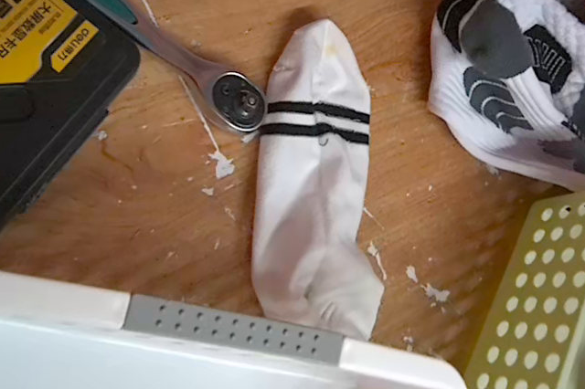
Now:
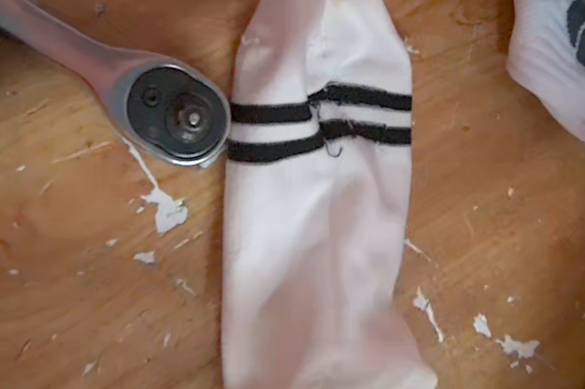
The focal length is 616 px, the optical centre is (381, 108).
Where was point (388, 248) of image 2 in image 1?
[355, 202]
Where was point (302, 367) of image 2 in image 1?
[302, 258]
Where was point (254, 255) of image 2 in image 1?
[275, 192]
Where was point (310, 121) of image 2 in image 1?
[313, 117]
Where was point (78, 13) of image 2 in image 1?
[182, 44]
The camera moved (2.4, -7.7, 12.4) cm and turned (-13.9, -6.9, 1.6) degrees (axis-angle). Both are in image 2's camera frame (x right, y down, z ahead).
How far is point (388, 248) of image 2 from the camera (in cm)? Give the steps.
In image 1: (355, 202)
Lens distortion: small, but non-square pixels can throw off triangulation
Estimated depth ≈ 20.7 cm
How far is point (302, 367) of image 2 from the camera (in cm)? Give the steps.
In image 1: (302, 258)
Lens distortion: small, but non-square pixels can throw off triangulation
Estimated depth ≈ 18.5 cm
